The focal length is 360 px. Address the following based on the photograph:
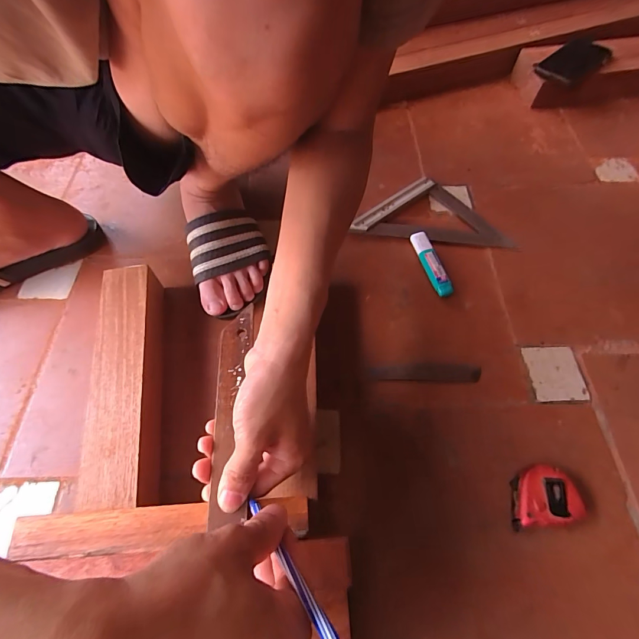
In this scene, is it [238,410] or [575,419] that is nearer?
[238,410]

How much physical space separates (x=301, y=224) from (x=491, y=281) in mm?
325

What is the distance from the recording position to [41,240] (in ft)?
1.571

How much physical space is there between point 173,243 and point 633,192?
74.0cm

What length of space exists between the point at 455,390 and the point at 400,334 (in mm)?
95

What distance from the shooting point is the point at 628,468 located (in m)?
0.391

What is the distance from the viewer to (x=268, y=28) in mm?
144

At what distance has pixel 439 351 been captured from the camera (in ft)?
1.495

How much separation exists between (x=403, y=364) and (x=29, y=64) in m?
0.431

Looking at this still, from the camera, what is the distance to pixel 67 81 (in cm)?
26.0

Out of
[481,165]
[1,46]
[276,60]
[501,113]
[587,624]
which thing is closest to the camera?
[276,60]

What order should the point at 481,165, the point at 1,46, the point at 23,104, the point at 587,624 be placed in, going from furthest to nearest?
1. the point at 481,165
2. the point at 23,104
3. the point at 587,624
4. the point at 1,46

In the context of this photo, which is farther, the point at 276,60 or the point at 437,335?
the point at 437,335

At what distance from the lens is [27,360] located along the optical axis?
1.492ft

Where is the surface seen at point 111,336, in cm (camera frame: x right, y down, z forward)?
(-23.9, 2.0, 40.8)

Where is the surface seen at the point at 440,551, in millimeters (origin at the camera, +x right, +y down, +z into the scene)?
(121, 231, 355)

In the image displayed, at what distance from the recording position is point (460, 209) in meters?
0.567

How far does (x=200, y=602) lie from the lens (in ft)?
0.500

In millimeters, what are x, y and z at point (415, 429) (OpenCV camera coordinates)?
(110, 127, 409)

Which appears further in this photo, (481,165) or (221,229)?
(481,165)

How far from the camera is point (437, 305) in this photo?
1.613ft

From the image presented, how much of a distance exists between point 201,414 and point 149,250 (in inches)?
10.80

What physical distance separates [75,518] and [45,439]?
0.187 meters
